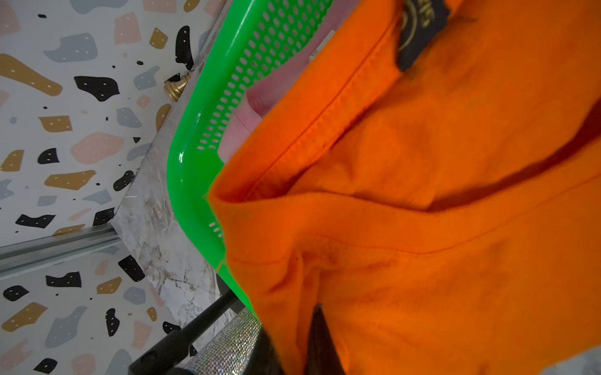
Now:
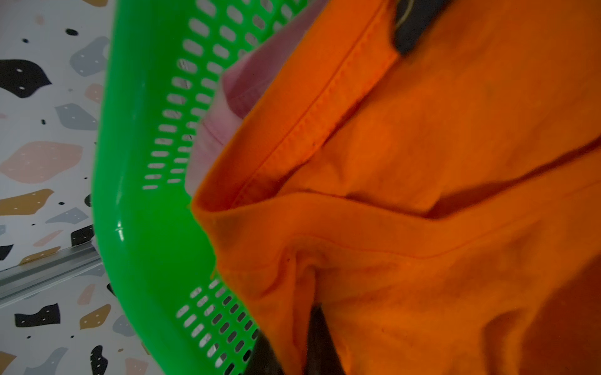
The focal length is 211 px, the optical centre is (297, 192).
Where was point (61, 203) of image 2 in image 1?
[97, 184]
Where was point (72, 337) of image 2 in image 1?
[91, 299]
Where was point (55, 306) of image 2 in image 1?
[77, 273]
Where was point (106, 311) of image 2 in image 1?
[118, 282]
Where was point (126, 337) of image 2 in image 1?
[134, 305]
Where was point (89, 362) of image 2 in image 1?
[105, 320]
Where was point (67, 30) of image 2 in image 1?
[137, 61]
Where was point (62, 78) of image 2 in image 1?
[126, 91]
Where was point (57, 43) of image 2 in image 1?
[129, 69]
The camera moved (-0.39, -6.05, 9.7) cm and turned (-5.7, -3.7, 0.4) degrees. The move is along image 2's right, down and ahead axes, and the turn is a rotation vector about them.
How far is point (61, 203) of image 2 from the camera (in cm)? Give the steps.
Match in image 1: (97, 184)
Lens distortion: small
Without the rotation = (97, 184) rotated by (5.7, 3.7, -0.4) degrees = (120, 165)
Shift in x = 120 - 61 = 59 px
Pixels from centre = 120 - 297 = -177 px
Depth = (focal length * move right - pixels from centre * move ahead) / shift = (211 * (-0.39) - (-177) * 9.7) / 59 = (-82.29 - (-1716.9)) / 59 = 1634.61 / 59 = 27.7 cm
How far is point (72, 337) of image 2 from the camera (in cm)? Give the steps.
Match in image 1: (91, 299)
Lens distortion: small, but non-square pixels can throw off triangulation
Estimated depth ~ 30.9 cm
